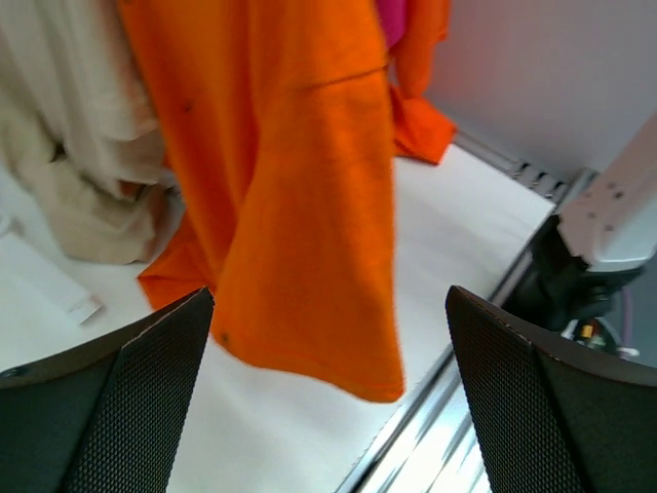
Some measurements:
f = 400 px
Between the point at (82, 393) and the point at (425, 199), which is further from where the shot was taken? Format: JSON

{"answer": "point at (425, 199)"}

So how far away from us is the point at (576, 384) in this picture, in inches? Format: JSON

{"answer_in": 2.9}

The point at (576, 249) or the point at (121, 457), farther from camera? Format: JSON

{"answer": "point at (576, 249)"}

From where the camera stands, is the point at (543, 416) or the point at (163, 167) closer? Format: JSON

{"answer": "point at (543, 416)"}

